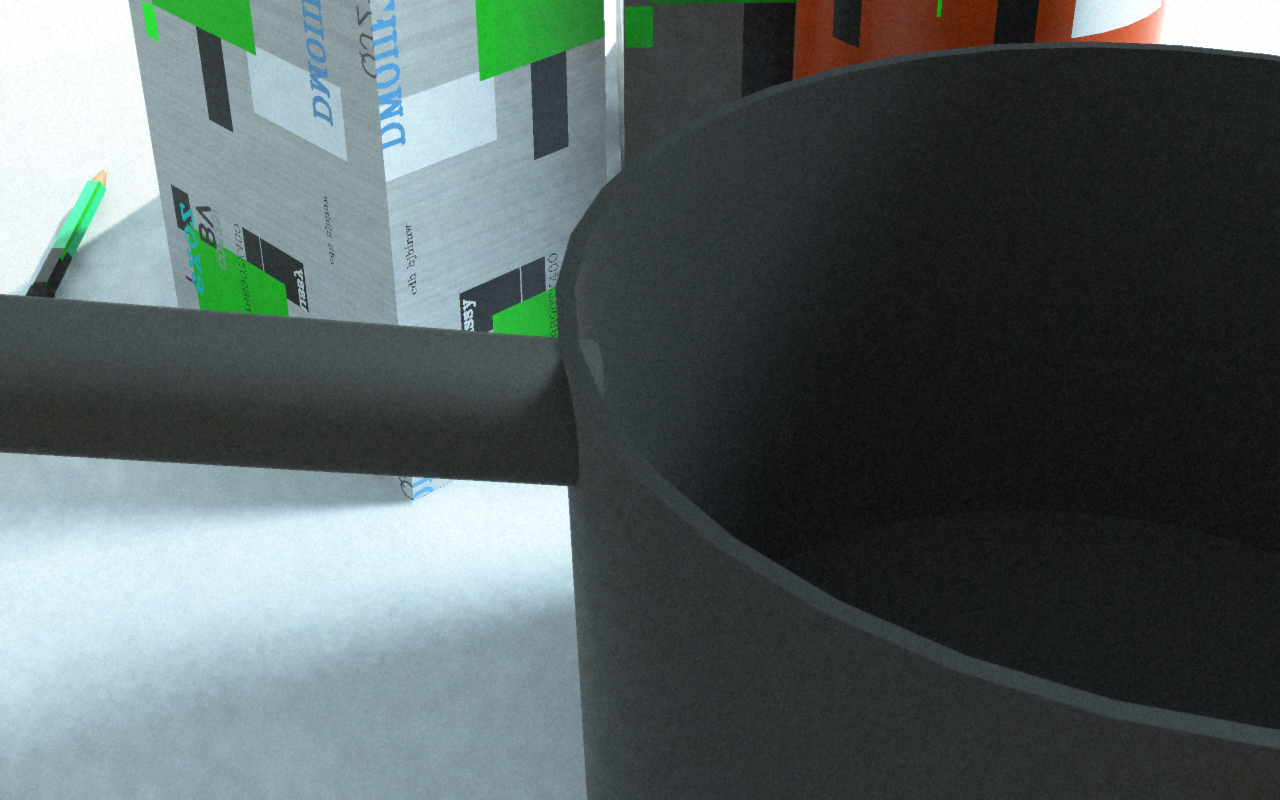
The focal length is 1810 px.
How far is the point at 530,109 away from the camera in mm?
399

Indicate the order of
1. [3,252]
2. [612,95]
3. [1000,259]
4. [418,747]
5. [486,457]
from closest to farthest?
[486,457], [418,747], [1000,259], [3,252], [612,95]

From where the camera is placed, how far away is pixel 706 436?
362 mm

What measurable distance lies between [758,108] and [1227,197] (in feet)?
0.338

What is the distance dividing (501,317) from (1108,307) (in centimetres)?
13.6

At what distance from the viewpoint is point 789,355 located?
0.372m

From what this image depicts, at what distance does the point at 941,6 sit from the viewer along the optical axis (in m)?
0.399

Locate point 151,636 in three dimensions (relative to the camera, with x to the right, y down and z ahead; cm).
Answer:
(-10.4, 5.0, 38.5)

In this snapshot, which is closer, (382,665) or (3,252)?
(382,665)

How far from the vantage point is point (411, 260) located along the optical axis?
392 millimetres

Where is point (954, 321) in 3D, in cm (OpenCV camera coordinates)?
(6.7, -1.7, 38.6)

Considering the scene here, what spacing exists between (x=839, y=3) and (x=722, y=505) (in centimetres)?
12.3

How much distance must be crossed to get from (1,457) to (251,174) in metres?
0.095

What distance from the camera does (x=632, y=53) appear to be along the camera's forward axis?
494 millimetres

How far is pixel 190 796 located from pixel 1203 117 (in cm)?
23.8

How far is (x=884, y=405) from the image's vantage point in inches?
15.44

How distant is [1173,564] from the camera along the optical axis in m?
0.398

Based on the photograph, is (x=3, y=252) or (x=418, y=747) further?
(x=3, y=252)

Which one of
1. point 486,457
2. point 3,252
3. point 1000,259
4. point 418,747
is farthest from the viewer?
point 3,252

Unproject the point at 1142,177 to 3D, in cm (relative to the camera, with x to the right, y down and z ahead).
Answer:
(10.3, -4.5, 37.0)

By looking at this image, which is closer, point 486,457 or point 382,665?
point 486,457

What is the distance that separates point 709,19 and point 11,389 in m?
0.287

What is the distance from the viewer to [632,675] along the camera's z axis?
25.9 centimetres
